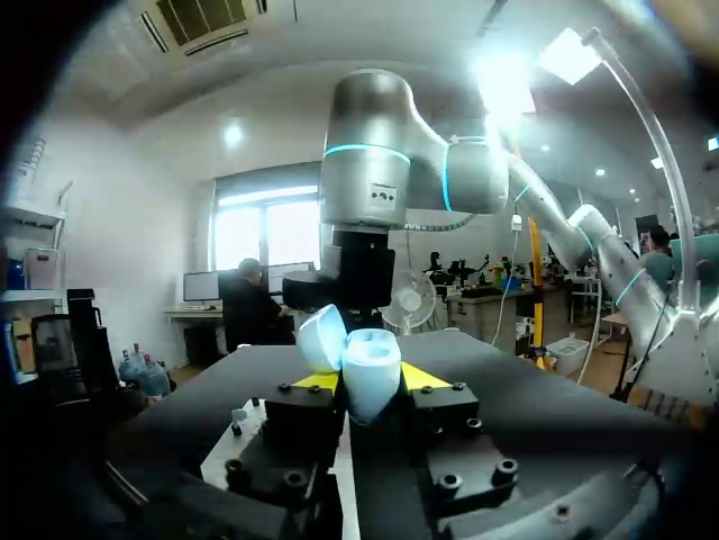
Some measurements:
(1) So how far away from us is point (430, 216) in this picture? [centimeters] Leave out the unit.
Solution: 282.2
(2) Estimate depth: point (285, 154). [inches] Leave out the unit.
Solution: 98.6
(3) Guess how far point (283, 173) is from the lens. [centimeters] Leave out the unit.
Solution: 276.2
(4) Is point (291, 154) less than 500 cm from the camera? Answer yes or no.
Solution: yes
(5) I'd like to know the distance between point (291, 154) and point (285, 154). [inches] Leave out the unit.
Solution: 2.8
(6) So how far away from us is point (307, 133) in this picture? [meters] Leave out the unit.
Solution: 2.201
